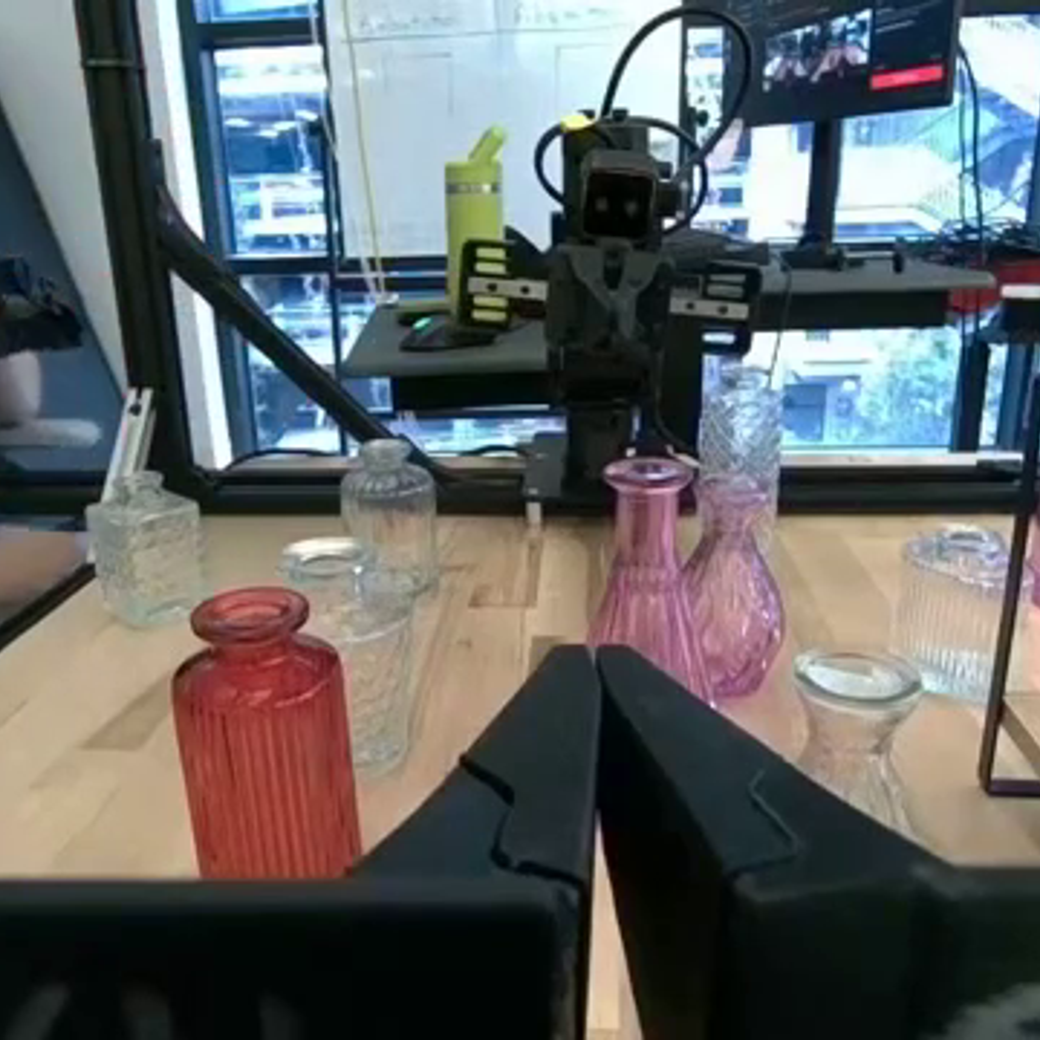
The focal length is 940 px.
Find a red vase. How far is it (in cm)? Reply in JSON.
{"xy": [255, 691], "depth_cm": 27.3}
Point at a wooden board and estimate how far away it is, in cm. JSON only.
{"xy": [24, 784], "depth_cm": 42.8}
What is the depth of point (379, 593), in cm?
41.9
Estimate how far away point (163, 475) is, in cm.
77.4
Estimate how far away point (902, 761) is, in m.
0.425
